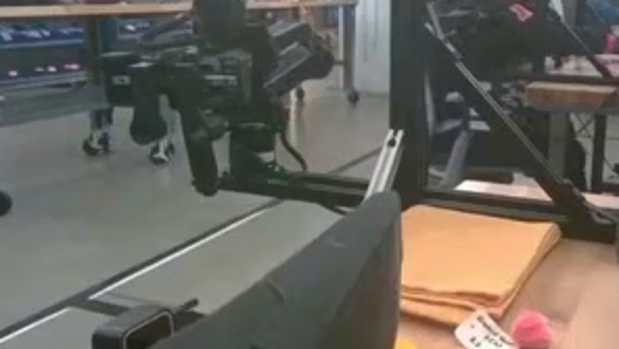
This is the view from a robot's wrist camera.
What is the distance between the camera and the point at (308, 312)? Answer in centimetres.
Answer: The depth is 7.0 cm.
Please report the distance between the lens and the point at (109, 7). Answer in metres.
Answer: It's roughly 3.751 m from the lens.
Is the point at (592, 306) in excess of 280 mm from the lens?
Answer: yes
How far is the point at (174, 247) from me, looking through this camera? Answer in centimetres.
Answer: Roughly 318.1 cm from the viewpoint.
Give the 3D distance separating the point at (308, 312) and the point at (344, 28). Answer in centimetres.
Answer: It comes to 571.5 cm.
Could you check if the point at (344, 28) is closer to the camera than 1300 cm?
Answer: yes
